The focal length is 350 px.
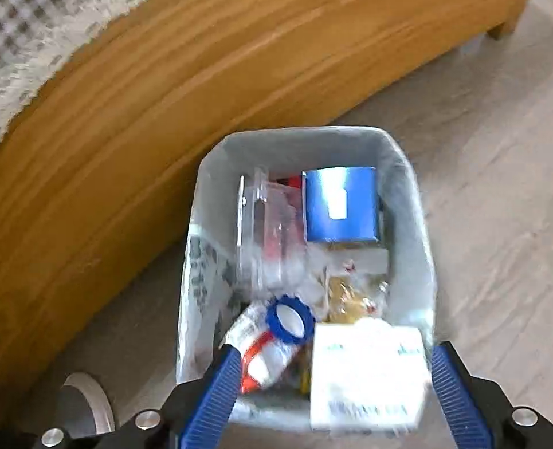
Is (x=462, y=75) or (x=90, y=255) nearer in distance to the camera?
(x=90, y=255)

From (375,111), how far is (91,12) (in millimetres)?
457

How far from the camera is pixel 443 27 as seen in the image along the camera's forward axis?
44.1 centimetres

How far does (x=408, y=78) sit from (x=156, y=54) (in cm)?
46.1

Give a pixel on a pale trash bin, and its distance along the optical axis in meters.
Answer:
(306, 133), 0.343 meters

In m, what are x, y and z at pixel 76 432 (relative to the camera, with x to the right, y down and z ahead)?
(-0.340, 0.312, 0.428)

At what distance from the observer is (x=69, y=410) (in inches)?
17.56

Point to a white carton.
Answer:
[369,377]

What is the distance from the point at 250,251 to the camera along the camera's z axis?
1.345ft

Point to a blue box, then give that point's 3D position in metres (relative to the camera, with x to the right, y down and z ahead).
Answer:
(340,201), at (0.057, -0.021, 0.312)

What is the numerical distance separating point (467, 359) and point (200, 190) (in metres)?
0.386

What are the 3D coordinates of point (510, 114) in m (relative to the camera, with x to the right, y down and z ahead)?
(0.393, -0.205, 0.492)

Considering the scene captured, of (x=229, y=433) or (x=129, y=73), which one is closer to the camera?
(x=129, y=73)

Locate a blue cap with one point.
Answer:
[278,330]

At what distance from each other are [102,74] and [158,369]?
0.406 meters

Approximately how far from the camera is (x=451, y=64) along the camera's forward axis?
0.549 metres

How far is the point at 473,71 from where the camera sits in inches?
21.13

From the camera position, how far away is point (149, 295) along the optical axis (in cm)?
50.9

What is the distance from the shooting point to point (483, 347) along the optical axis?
386mm

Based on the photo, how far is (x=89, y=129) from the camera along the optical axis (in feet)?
0.848

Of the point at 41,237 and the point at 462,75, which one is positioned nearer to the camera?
the point at 41,237
